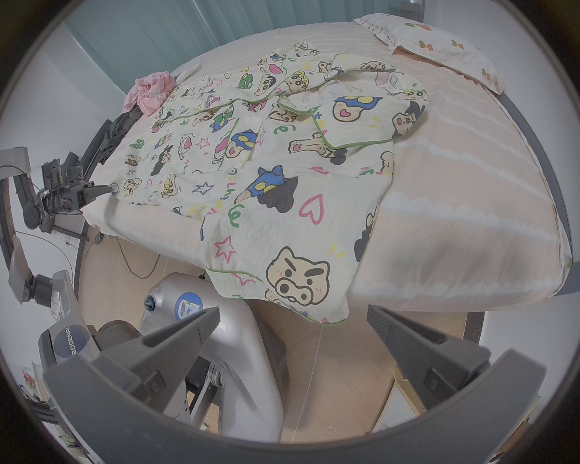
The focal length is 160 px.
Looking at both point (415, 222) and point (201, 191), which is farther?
point (201, 191)

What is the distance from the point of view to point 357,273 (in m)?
0.121

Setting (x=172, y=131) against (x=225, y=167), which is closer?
(x=225, y=167)

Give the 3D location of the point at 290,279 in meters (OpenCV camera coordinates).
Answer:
(0.001, 0.036, 0.118)

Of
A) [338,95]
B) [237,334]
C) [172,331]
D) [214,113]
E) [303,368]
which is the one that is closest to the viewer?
[172,331]

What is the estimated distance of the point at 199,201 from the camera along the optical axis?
6.18 inches

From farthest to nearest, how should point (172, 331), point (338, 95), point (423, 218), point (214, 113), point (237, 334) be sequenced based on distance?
1. point (237, 334)
2. point (214, 113)
3. point (338, 95)
4. point (423, 218)
5. point (172, 331)

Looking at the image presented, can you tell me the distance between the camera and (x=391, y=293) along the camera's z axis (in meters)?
0.117

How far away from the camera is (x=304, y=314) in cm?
12.0

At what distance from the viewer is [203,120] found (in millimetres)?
221

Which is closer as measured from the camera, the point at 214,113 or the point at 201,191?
the point at 201,191

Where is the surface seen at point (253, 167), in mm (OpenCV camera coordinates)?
(-37, -66, 150)

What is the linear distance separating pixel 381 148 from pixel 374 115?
0.109ft

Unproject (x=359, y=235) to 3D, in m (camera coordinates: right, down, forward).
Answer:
(0.053, 0.002, 0.111)

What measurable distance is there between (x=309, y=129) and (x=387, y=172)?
0.087 m

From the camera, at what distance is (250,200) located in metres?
0.136

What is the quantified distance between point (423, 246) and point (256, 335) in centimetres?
34.3

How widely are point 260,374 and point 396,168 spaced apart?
1.351 feet

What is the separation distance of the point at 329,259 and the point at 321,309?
0.127ft

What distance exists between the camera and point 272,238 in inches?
4.88

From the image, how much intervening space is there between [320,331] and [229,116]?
61.0 cm

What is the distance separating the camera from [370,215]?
11.3 cm

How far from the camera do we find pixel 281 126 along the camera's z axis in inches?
5.92
